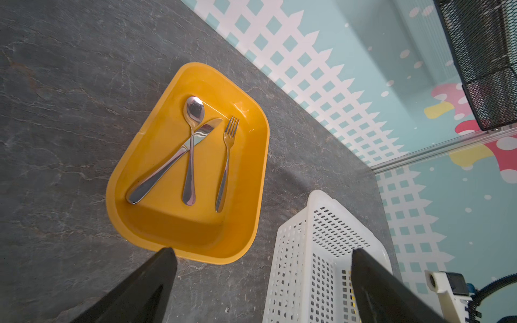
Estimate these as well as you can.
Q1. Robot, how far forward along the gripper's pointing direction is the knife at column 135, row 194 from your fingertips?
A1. ~111 mm

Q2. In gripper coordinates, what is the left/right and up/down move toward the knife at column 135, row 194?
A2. 146 mm to the left; 45 mm down

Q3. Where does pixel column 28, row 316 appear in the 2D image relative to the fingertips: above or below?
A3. below

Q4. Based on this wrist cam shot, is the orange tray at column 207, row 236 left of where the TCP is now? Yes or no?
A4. yes

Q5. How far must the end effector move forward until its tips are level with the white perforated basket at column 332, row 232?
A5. ~183 mm

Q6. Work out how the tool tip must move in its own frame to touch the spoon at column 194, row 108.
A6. 104 mm to the left; 21 mm up; 234 mm forward

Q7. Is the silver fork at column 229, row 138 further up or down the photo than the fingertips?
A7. up

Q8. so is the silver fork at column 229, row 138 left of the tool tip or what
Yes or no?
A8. yes

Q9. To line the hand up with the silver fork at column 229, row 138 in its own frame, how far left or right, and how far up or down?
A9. 57 mm to the left; 36 mm down

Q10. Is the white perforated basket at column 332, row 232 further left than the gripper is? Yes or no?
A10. no

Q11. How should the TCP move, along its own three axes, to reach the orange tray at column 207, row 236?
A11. 73 mm to the left; 119 mm down; 119 mm forward

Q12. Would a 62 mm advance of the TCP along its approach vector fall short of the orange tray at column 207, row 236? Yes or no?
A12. yes

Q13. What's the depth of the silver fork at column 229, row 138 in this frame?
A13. ~340 mm

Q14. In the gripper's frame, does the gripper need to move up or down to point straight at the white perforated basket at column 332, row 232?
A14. down

